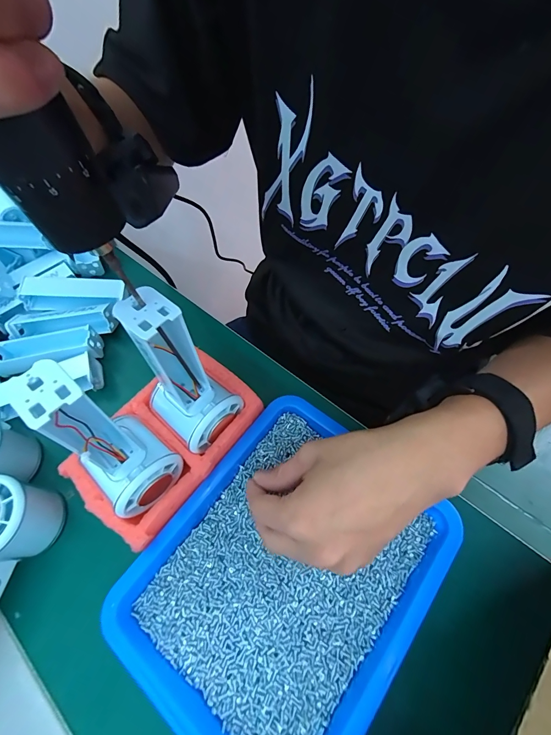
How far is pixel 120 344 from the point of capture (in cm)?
36.6

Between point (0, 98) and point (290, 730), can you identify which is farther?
point (290, 730)

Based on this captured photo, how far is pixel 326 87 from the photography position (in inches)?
8.04

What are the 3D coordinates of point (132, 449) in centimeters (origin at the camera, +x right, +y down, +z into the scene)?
(-10.1, 5.8, 23.7)

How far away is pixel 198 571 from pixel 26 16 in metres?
0.294

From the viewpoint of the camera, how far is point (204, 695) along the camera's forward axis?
0.218 meters

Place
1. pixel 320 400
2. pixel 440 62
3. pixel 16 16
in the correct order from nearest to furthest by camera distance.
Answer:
1. pixel 16 16
2. pixel 440 62
3. pixel 320 400

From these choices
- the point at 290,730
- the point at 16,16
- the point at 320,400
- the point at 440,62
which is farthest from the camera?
the point at 320,400

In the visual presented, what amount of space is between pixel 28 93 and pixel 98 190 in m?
0.035

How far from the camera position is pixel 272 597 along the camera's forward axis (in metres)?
0.242

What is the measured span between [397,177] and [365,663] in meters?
0.320

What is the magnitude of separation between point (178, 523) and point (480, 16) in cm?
33.4

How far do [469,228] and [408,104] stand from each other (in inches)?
3.21

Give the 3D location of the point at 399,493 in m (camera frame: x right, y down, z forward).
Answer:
(0.069, 0.071, 0.187)

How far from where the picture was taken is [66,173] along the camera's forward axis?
0.112 meters

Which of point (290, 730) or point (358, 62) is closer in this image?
point (358, 62)

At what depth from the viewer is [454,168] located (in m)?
0.196

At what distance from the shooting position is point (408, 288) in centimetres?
28.1

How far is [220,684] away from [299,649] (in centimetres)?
5.6

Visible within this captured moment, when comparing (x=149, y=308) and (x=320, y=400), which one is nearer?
(x=149, y=308)

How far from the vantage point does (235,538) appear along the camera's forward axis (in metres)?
0.263

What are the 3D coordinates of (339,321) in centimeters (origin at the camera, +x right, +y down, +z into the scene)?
(6.7, -4.8, 35.2)

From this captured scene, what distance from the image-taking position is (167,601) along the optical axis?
24.1cm
